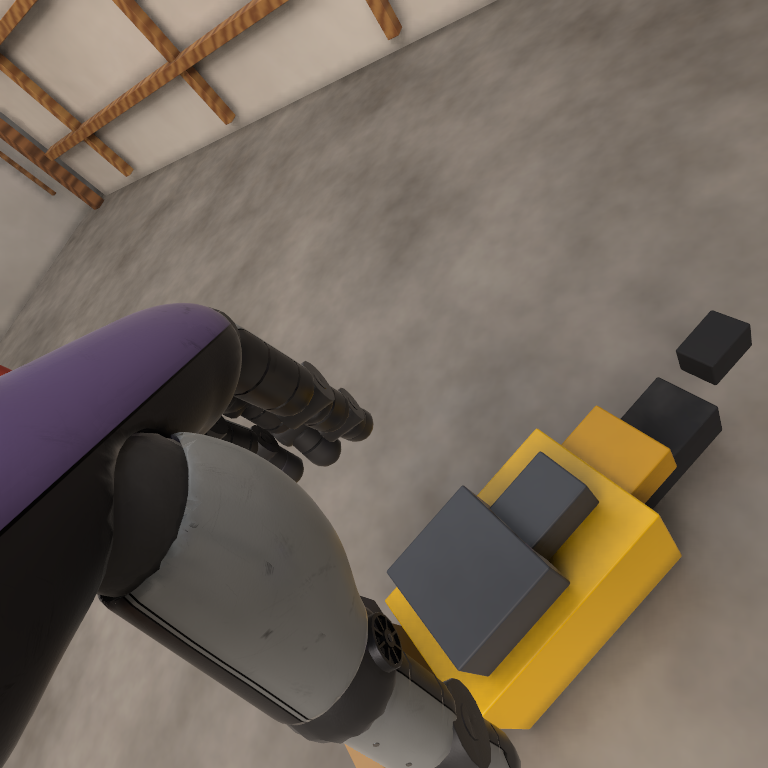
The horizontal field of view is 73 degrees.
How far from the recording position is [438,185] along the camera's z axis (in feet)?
3.273

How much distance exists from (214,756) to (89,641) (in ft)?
1.290

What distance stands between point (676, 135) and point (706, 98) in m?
0.070

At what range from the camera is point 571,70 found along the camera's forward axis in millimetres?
943

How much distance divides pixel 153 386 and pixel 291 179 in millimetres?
1376

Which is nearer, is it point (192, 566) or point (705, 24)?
point (192, 566)

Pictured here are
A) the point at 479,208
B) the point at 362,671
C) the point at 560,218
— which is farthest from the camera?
the point at 479,208

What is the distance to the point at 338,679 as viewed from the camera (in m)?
0.140

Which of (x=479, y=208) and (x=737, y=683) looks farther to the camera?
(x=479, y=208)

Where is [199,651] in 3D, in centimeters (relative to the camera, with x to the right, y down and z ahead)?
(-4.5, 6.5, 12.5)

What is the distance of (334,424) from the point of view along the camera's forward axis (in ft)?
0.996

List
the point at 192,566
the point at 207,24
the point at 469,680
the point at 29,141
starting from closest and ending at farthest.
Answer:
1. the point at 192,566
2. the point at 469,680
3. the point at 207,24
4. the point at 29,141

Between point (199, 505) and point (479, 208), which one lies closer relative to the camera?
point (199, 505)

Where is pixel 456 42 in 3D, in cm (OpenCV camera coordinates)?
(17.5, -82.5, 124.4)

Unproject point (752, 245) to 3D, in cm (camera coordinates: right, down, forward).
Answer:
(42.6, -16.0, 59.6)

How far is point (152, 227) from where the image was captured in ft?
6.028

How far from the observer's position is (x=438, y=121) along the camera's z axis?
1113mm

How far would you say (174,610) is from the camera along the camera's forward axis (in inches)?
4.65

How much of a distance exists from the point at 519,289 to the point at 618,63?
0.472m

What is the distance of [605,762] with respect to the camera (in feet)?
1.461

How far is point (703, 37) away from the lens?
80.0cm

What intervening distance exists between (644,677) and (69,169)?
2930 mm

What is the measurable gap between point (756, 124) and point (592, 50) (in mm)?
392
